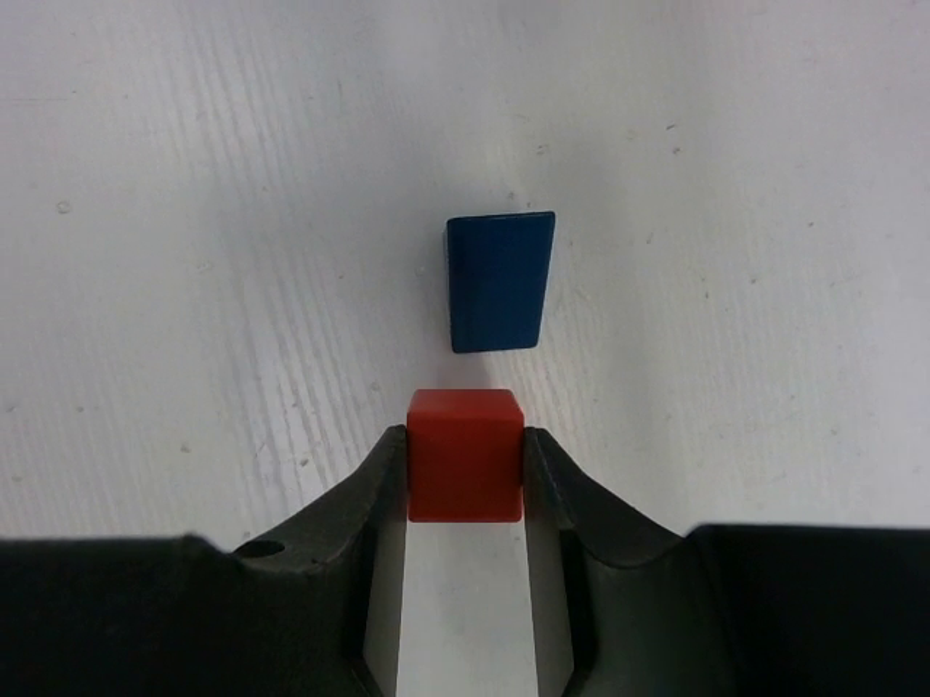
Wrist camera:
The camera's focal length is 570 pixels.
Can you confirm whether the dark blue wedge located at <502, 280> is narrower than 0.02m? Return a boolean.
False
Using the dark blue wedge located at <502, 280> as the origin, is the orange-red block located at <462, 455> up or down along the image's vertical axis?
Down.
